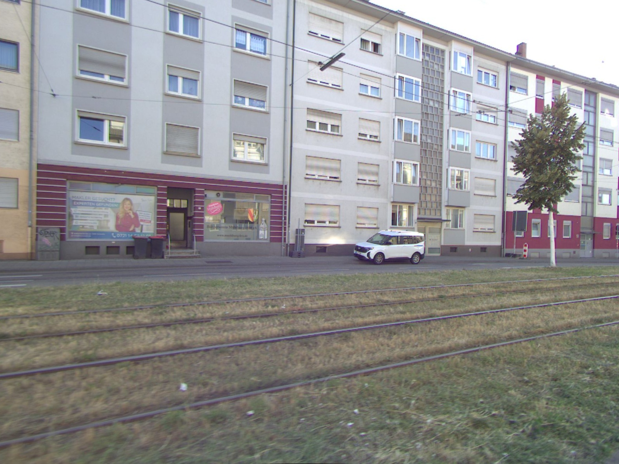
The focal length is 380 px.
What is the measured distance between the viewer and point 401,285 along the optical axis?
10.7m

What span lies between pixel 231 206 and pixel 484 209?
1970 cm

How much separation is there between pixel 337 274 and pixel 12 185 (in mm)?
14213

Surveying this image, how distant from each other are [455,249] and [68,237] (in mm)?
24844

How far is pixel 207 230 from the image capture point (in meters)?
25.2

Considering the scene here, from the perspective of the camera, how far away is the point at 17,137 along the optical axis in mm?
16069

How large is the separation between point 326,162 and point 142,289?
53.3ft

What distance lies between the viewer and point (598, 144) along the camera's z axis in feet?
122

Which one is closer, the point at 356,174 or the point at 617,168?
the point at 356,174

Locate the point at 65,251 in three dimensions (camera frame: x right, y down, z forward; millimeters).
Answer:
(-10907, 841, 16923)

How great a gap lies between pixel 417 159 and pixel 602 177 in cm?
2379

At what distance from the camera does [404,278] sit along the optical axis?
12.0 m

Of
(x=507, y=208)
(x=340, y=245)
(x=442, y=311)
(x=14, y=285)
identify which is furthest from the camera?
(x=507, y=208)

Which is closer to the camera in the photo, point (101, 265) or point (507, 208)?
point (101, 265)

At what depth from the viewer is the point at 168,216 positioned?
22.4m

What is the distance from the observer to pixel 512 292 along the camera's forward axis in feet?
32.3

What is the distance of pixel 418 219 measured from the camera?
27220 mm

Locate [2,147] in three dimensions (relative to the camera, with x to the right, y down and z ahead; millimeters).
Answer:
(-12825, -3390, 15827)

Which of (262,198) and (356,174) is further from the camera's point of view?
(356,174)

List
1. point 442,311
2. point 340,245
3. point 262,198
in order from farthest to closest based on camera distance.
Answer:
point 340,245 → point 262,198 → point 442,311

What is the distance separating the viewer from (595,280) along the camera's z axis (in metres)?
13.1

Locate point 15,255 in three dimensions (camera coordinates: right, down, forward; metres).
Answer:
(-12.47, 0.93, 16.05)

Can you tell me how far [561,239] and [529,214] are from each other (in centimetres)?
500
